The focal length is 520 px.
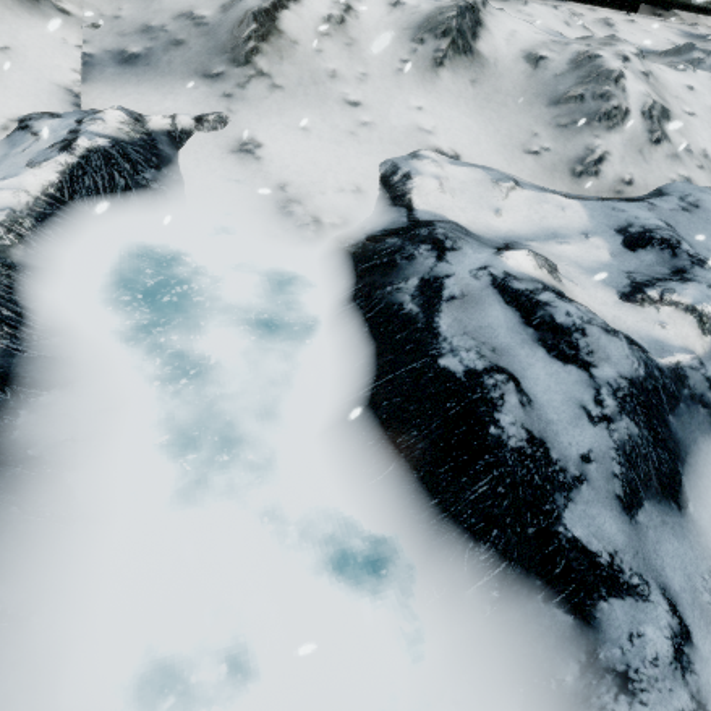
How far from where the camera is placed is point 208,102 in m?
4.52

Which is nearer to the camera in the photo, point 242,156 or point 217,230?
point 217,230

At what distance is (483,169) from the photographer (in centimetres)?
470

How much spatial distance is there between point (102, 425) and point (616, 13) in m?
12.1

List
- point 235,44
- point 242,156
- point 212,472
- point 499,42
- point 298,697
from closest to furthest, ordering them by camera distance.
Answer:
point 298,697
point 212,472
point 242,156
point 235,44
point 499,42

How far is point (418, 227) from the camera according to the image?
3.52m

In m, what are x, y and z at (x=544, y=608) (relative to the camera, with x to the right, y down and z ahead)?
(0.71, 0.94, 1.99)

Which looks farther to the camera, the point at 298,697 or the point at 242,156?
the point at 242,156

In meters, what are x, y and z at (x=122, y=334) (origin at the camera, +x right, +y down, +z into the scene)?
(-1.29, -0.12, 2.87)

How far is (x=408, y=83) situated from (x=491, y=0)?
13.0ft

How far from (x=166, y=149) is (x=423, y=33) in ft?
11.0

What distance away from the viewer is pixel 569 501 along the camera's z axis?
6.99ft

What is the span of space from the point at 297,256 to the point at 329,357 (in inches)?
39.2

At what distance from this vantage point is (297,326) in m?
3.22

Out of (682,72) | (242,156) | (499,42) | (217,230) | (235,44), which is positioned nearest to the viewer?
(217,230)

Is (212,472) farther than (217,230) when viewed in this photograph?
No

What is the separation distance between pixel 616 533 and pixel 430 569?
0.76m

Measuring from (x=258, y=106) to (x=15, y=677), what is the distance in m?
4.35

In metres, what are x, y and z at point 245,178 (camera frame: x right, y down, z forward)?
(-0.87, -1.40, 4.03)

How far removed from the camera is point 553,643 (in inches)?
76.0

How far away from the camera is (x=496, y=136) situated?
5.16m

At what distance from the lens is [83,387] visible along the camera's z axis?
8.10 ft

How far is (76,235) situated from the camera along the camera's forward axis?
10.7 feet
